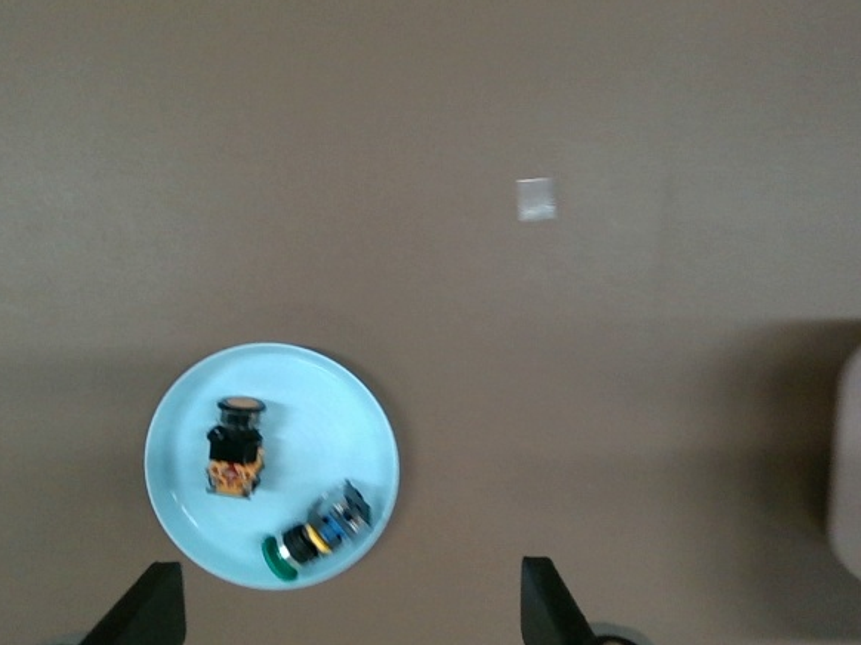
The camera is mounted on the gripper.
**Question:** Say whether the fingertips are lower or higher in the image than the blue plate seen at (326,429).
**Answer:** Lower.

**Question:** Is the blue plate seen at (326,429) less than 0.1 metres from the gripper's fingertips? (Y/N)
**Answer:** N.

